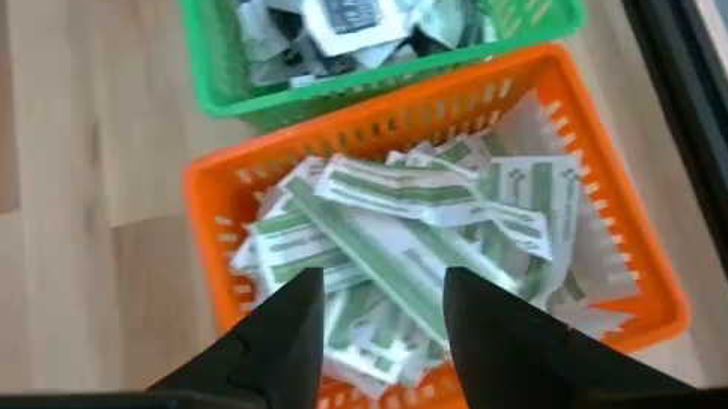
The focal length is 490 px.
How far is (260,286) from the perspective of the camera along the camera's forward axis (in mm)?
176

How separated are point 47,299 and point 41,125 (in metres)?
0.09

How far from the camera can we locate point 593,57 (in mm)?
244

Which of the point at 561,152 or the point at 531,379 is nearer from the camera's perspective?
the point at 531,379

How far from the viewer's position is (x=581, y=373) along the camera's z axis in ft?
0.20

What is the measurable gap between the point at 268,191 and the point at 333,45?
0.07m

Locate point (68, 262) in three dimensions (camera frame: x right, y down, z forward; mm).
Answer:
(-143, 28, 228)

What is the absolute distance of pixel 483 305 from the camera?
0.09 meters

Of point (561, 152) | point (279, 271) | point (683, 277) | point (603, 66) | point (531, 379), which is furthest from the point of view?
point (603, 66)

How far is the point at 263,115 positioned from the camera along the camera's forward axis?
19.3cm

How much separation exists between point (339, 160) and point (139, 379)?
0.14 meters

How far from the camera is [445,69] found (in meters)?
0.19

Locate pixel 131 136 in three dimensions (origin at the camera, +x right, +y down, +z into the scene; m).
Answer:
(-0.118, -0.035, 0.241)

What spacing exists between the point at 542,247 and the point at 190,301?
156mm

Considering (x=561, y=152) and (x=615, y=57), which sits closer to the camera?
(x=561, y=152)

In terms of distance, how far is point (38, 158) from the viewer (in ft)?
0.78

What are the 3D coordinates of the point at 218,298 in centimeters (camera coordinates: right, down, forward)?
(-5.1, 3.3, 16.9)

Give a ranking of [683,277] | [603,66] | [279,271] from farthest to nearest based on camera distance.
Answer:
[603,66], [683,277], [279,271]

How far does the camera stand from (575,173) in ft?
0.62

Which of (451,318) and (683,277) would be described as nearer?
(451,318)

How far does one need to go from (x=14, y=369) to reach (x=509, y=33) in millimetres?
281

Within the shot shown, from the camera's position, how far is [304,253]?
17.7 cm
